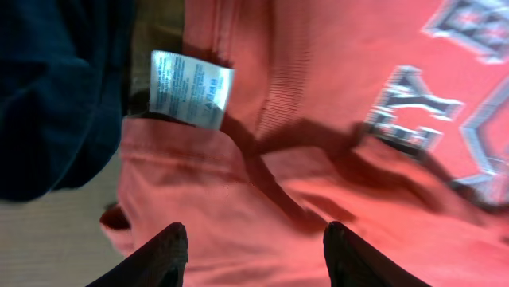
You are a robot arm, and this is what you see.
Give me the depth of the orange-red garment seen at (343, 64).
A. 23cm
B. 13cm
-> B.
What does the white label seen at (192, 83) measure across?
A. 2cm
B. 4cm
-> B.
Give me the direct distance from the black garment seen at (66, 36) to the orange-red garment seen at (343, 64).
A. 11cm
B. 21cm
-> A.
Tell me: the black garment seen at (66, 36) or the white label seen at (192, 83), which is nearer the camera?
A. the white label
B. the black garment
-> B.
